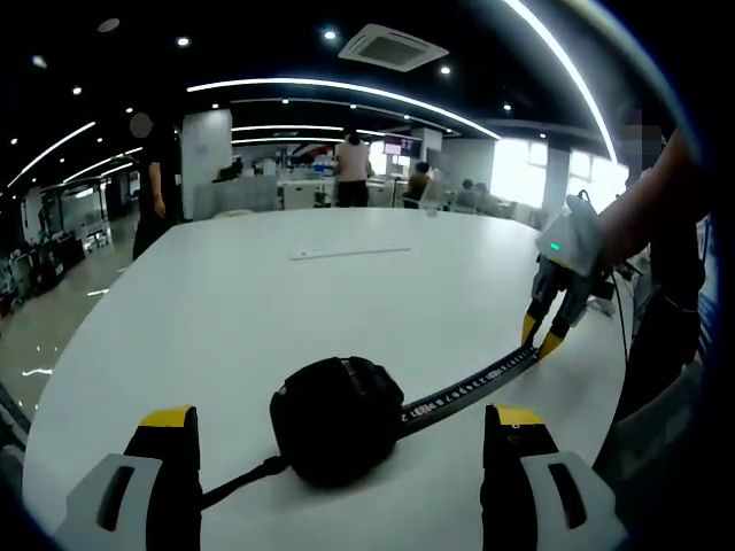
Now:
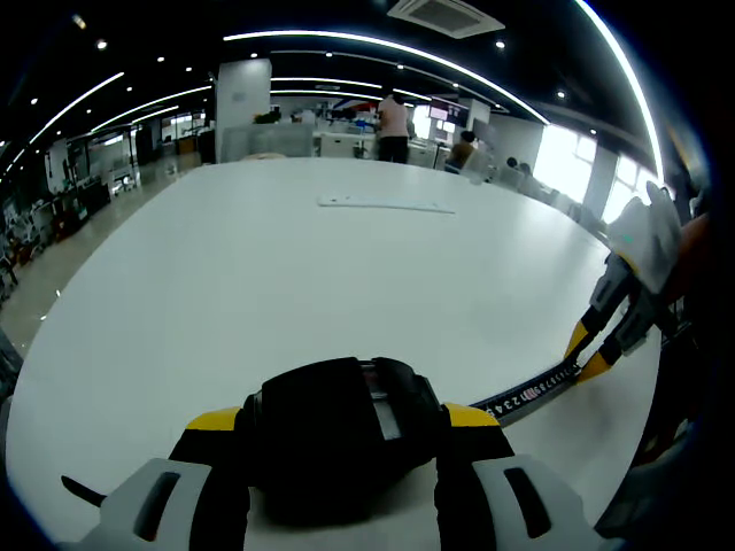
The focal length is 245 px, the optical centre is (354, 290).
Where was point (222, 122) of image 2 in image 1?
[187, 175]
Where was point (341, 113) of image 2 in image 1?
[300, 158]
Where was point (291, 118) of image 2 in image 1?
[252, 169]
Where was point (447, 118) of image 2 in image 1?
[401, 153]
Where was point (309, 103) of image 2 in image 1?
[269, 151]
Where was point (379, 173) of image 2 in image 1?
[342, 220]
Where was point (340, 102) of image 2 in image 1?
[298, 148]
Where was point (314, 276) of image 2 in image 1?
[298, 319]
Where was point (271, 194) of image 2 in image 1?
[249, 252]
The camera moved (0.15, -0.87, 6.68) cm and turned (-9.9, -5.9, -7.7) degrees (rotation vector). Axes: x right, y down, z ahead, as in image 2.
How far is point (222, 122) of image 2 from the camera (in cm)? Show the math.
In image 1: (187, 175)
Lens distortion: too large to triangulate
Depth by eye: about 377.8 cm
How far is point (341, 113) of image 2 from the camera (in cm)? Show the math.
In image 1: (300, 158)
Lens distortion: too large to triangulate
Depth by eye: about 448.6 cm
